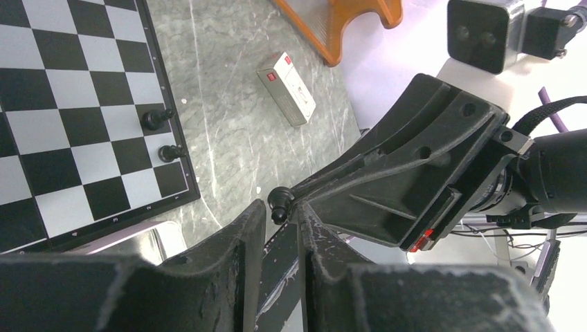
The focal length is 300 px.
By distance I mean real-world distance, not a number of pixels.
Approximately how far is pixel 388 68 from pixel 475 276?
77.7 centimetres

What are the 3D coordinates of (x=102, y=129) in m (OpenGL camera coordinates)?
(-0.167, 0.034, -0.259)

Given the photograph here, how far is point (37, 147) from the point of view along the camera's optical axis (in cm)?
22.1

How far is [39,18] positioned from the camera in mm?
234

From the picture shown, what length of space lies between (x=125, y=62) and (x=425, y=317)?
330mm

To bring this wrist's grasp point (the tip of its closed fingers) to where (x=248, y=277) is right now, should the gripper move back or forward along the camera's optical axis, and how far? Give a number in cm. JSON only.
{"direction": "back", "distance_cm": 5.6}

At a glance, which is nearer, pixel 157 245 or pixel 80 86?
pixel 80 86

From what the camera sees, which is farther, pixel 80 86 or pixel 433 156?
pixel 80 86

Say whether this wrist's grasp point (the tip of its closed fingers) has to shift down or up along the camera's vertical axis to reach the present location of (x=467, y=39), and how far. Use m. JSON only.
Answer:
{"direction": "up", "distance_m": 0.094}

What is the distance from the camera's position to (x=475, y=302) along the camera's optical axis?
3.1cm

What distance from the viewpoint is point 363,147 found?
179 mm

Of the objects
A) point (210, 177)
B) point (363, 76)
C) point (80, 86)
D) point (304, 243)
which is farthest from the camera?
point (363, 76)

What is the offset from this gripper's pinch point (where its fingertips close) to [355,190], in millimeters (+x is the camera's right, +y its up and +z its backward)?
(41, 5, -19)

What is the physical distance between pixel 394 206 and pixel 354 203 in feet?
0.09

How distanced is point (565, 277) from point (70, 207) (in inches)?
38.98

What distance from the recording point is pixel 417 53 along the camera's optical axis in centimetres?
68.9

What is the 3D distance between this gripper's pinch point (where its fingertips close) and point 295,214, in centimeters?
1.4

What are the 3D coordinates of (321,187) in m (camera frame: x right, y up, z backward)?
(0.016, -0.011, -0.164)

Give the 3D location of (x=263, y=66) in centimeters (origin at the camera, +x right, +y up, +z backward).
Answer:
(-4.6, 15.9, -47.0)

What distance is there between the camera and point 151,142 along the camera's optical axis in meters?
0.29

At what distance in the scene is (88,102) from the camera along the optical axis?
254 mm

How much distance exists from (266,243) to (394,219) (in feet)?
0.91

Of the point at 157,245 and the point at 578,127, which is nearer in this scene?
the point at 157,245

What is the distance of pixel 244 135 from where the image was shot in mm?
428

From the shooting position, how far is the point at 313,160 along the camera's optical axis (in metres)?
0.57

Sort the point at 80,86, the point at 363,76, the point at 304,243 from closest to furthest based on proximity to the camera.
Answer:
the point at 304,243 < the point at 80,86 < the point at 363,76

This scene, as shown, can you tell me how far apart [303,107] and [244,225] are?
418 mm
